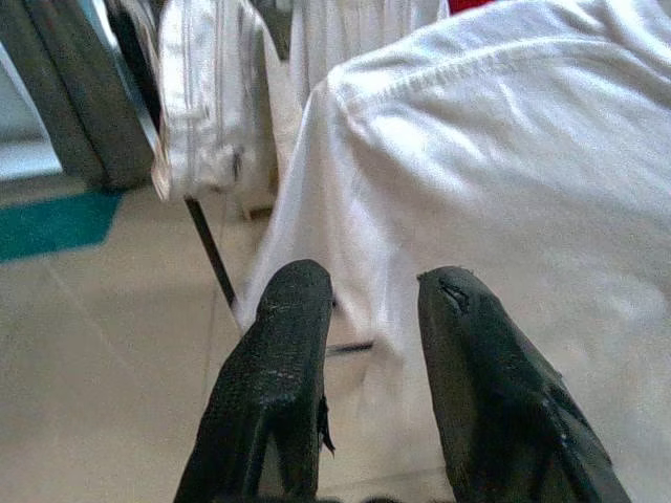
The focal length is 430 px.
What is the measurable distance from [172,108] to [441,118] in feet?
1.32

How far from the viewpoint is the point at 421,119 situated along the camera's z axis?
0.686 feet

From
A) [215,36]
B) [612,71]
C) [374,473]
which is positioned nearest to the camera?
[612,71]

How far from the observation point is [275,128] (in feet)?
1.79

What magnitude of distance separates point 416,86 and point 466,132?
32 millimetres

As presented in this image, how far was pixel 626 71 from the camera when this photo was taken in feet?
0.61

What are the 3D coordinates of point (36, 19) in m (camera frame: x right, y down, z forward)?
(-0.789, -0.605, 1.106)

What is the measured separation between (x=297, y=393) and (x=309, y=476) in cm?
1.7

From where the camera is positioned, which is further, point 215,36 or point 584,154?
point 215,36

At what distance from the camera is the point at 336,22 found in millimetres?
595

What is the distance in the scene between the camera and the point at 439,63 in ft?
0.66

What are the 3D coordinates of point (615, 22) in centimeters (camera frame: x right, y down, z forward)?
(11.8, -9.9, 18.4)

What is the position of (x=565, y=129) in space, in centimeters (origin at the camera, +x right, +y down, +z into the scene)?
(10.4, -5.7, 19.7)

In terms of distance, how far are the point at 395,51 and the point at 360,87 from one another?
0.02 meters

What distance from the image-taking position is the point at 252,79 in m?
0.51

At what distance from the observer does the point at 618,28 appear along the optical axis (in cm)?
18.4

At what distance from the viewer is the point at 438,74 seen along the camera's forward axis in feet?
0.66

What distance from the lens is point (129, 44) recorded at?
1.884 ft

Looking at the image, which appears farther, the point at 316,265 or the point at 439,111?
the point at 439,111

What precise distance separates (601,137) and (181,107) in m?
0.46

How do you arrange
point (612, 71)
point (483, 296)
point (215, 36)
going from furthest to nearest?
1. point (215, 36)
2. point (612, 71)
3. point (483, 296)

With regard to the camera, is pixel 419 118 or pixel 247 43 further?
pixel 247 43
